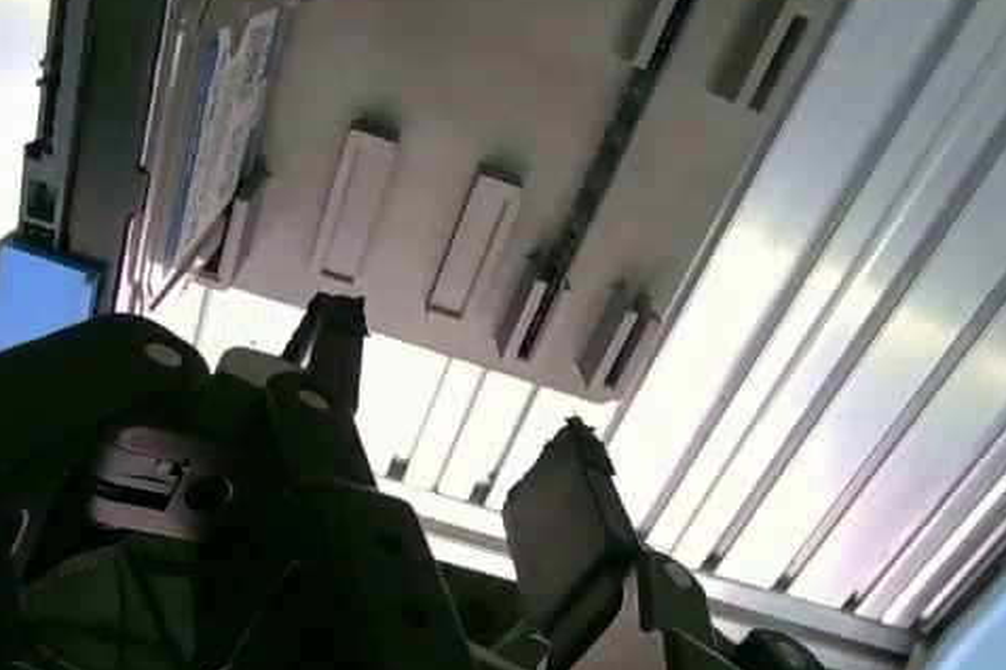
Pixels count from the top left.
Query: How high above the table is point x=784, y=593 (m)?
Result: It's 0.000 meters up.
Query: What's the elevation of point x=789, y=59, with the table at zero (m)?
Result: Its height is 0.031 meters.
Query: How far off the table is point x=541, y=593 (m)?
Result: It's 0.217 meters up.
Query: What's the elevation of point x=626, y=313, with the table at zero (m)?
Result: Its height is 0.030 meters.
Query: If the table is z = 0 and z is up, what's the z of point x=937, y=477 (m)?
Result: Its height is 0.000 meters.
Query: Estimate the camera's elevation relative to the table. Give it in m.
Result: The camera is at 0.320 meters.
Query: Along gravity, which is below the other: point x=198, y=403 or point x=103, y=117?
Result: Point x=103, y=117 is lower.
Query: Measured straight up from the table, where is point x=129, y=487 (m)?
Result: Its height is 0.237 meters.
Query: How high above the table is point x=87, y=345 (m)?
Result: It's 0.231 meters up.
